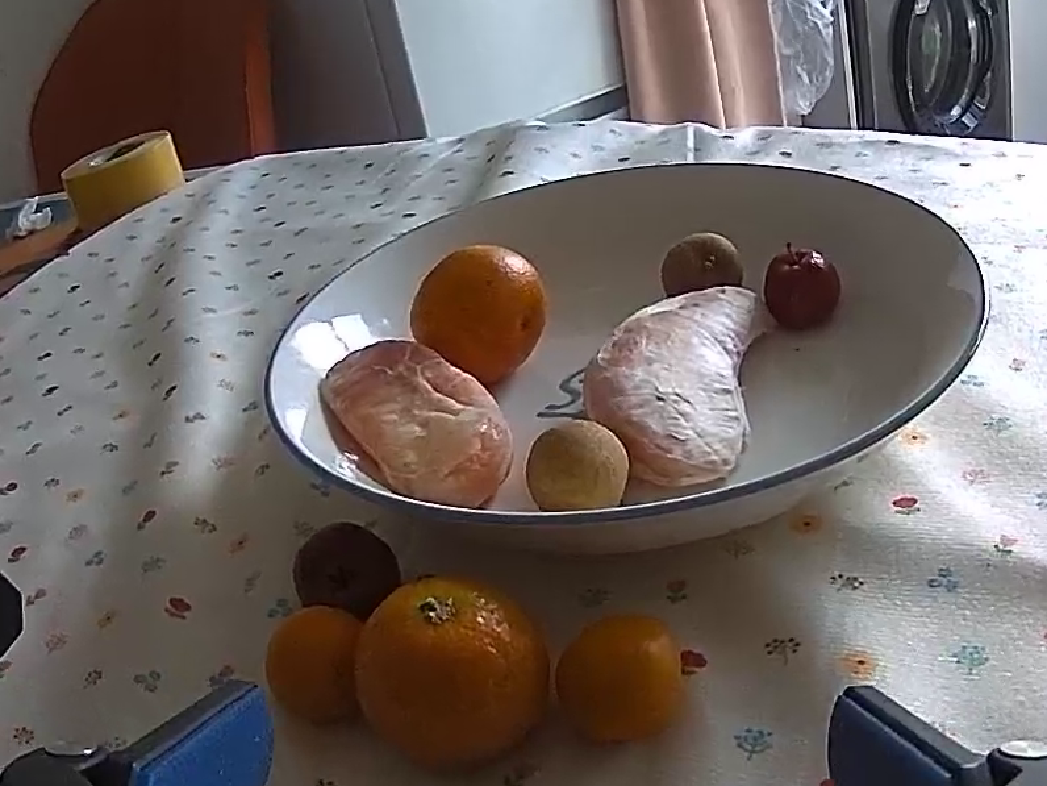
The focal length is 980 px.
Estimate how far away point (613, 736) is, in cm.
19.1
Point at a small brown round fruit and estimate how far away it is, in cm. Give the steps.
Pixel: (799, 275)
Endpoints: (794, 329), (811, 249)
Size in the image = √((811 − 794)² + (329 − 249)²) = 82 px
Physical size ≈ 2.6 cm
Distance from the camera = focal length × physical size ÷ size in the image = 980 × 2.6 ÷ 82 = 31.1 cm
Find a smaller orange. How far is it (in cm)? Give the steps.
Pixel: (617, 680)
Endpoints: (555, 678), (683, 678)
Size in the image = 683 − 555 = 128 px
Physical size ≈ 2.5 cm
Distance from the camera = focal length × physical size ÷ size in the image = 980 × 2.5 ÷ 128 = 19.1 cm
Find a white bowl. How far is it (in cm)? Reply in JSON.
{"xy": [850, 382], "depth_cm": 27.2}
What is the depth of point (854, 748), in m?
0.117
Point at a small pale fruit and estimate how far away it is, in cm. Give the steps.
Pixel: (572, 465)
Endpoints: (526, 466), (629, 466)
Size in the image = 629 − 526 = 103 px
Physical size ≈ 2.5 cm
Distance from the camera = focal length × physical size ÷ size in the image = 980 × 2.5 ÷ 103 = 23.8 cm
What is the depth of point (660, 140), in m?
0.508
